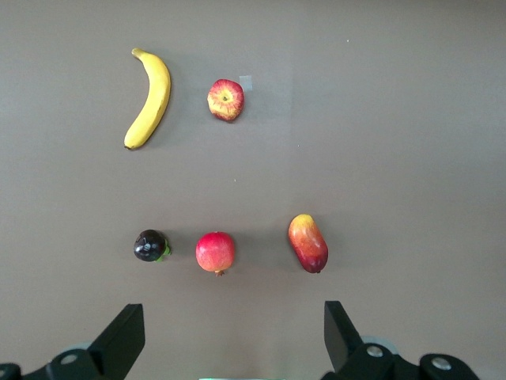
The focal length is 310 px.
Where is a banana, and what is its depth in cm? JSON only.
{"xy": [148, 119], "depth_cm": 58.1}
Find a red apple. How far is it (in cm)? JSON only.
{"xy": [225, 96], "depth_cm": 55.5}
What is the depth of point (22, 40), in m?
0.585
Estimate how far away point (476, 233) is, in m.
0.649
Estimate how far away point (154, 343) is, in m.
0.678
